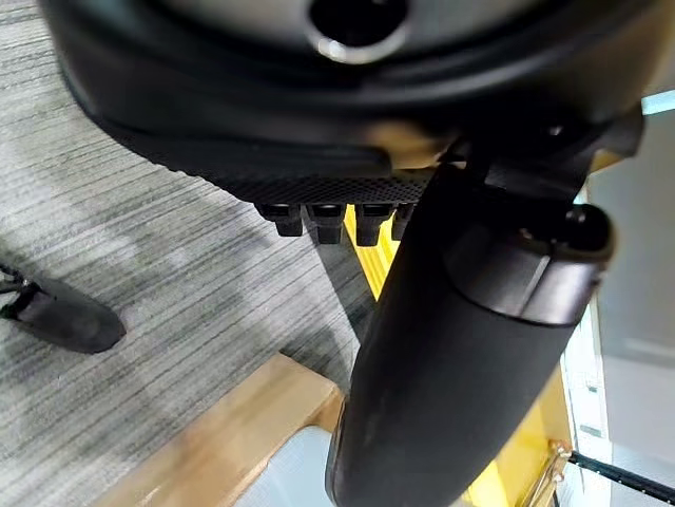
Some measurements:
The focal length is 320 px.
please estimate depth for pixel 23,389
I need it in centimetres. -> 37.3
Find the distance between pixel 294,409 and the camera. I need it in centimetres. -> 41.9
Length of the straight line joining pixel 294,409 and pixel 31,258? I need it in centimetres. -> 36.4
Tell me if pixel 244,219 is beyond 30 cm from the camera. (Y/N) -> Y
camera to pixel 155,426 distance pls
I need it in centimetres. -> 45.1
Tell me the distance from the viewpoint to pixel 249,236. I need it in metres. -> 0.514
